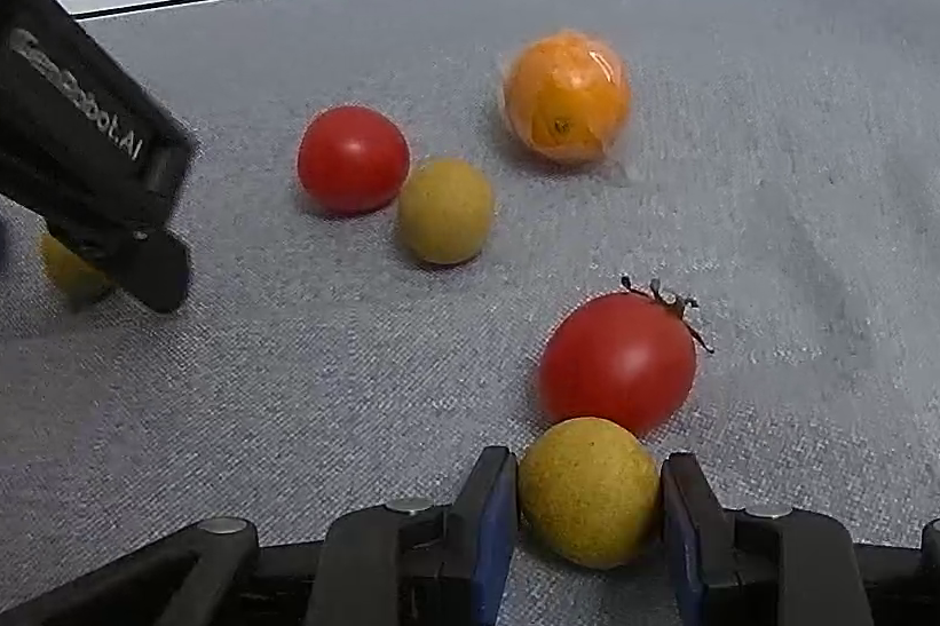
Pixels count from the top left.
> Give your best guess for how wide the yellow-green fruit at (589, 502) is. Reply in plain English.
Approximately 2.4 cm.
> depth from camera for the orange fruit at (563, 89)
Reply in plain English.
Roughly 23.3 cm from the viewpoint.
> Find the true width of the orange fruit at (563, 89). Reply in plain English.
Approximately 3.6 cm.
